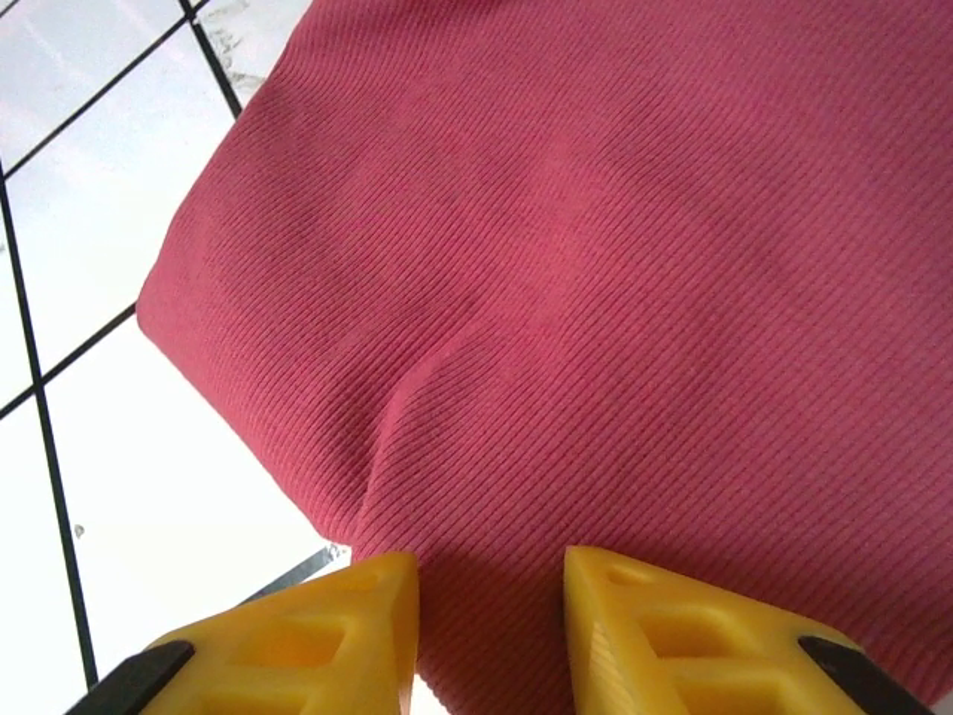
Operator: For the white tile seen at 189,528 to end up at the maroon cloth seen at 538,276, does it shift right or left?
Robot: Right
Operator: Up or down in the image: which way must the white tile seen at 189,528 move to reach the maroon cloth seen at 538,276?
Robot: Up
